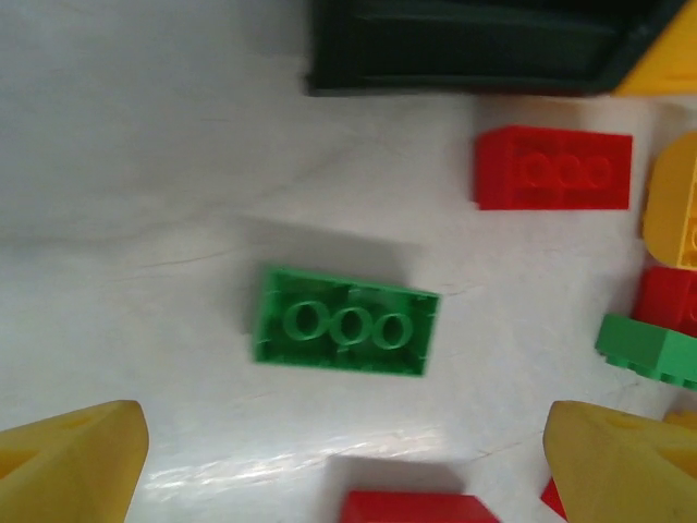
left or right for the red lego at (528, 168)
Right
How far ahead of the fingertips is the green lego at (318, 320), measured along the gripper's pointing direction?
Approx. 2.1 in
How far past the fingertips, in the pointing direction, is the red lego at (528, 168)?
Approx. 3.8 in
